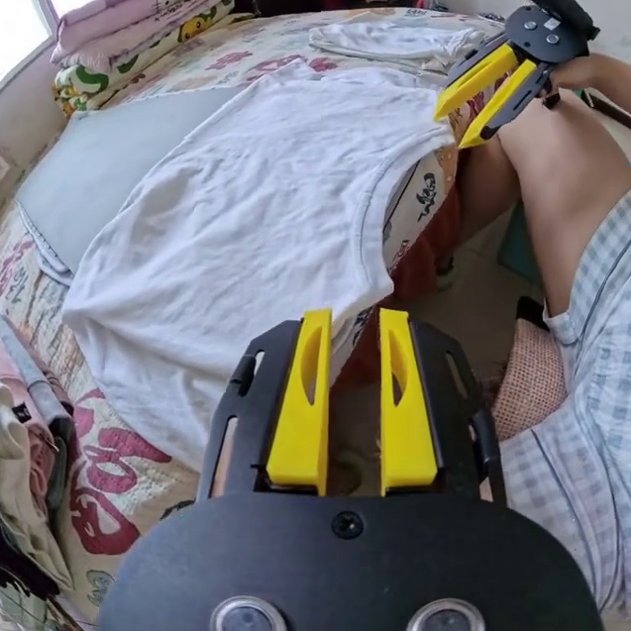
Please compute the straight-line distance between the surface at (476, 338) and the surface at (597, 271). Measure in mm.
It comes to 484mm.
i need the depth for the surface at (153, 132)
Measure in mm.
That's 440mm.
how much farther is the surface at (490, 237) compared to the surface at (577, 177)
Measure in mm.
It's 526mm deeper.
Along the viewing direction, how far away is the surface at (476, 338) (mm)?
Around 652mm.
Could you estimate how far the surface at (214, 316) is from the camera (mm)?
Roughly 241mm from the viewpoint.
